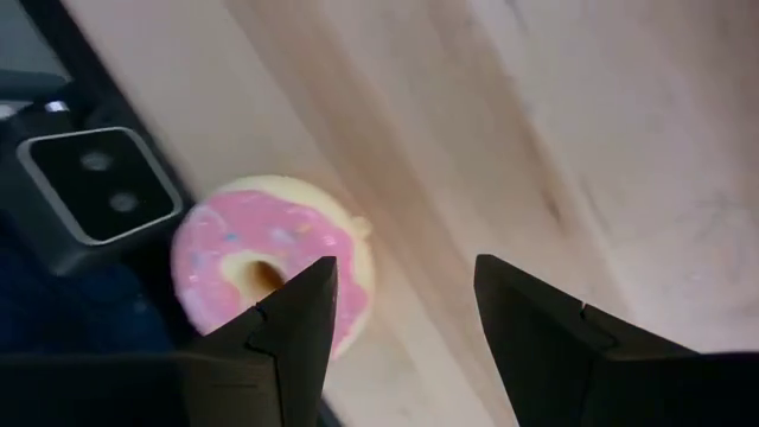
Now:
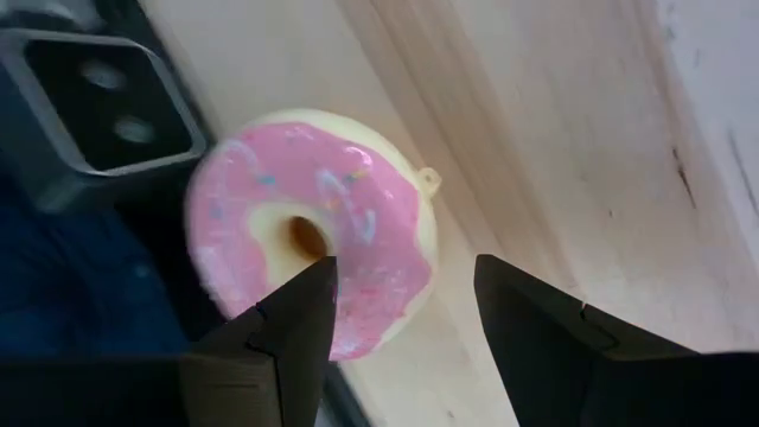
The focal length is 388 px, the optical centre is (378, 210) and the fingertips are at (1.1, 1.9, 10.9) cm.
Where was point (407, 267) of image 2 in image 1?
[348, 297]
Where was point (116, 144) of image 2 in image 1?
[113, 216]
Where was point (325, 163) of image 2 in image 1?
[277, 220]
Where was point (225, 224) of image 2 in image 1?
[203, 271]
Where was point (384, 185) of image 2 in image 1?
[325, 235]
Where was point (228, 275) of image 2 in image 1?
[209, 310]
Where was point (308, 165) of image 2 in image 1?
[264, 223]
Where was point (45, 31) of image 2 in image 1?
[48, 132]
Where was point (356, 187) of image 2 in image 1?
[302, 238]
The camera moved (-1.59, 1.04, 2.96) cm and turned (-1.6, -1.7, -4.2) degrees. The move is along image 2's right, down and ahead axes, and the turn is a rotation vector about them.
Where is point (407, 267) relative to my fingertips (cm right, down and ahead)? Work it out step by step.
In image 1: (348, 297)
Lens distortion: small
Without the rotation = (348, 297) rotated by (1.6, 1.7, 4.2) degrees = (354, 284)
Parallax in x = 354 - 407 = -53 px
Pixels from centre = 354 - 378 = -24 px
Depth = (focal length * move right - pixels from centre * move ahead) / parallax = (388 * (-1.59) - (-24) * 2.96) / (-53) = (-616.92 - (-71.04)) / (-53) = -545.88 / (-53) = 10.3 cm
Right of the camera = (x - centre x) * depth / focal length = (407 - 378) * 10.3 / 388 = 0.8 cm
Down from the camera = (y - centre y) * depth / focal length = (267 - 210) * 10.3 / 388 = 1.5 cm
Offset = (right, down, depth) - fingertips = (0.8, 1.5, 10.3) - (1.1, 1.9, 10.9) = (-0.3, -0.4, -0.6) cm
Between the fingers? yes
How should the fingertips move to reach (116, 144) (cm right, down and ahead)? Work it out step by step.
In image 1: (113, 216)
Lens distortion: small
Without the rotation = (113, 216) rotated by (1.6, 1.7, 4.2) degrees = (130, 187)
Parallax in y = 187 - 144 = 43 px
Pixels from centre = 187 - 210 = -23 px
Depth = (focal length * move down - pixels from centre * move ahead) / parallax = (388 * 1.04 - (-23) * 2.96) / 43 = (403.52 - (-68.08)) / 43 = 471.6 / 43 = 11.0 cm
Right of the camera = (x - centre x) * depth / focal length = (116 - 378) * 11.0 / 388 = -7.4 cm
Down from the camera = (y - centre y) * depth / focal length = (144 - 210) * 11.0 / 388 = -1.9 cm
Offset = (right, down, depth) - fingertips = (-7.4, -1.9, 11.0) - (1.1, 1.9, 10.9) = (-8.5, -3.8, 0.1) cm
Between the fingers? no
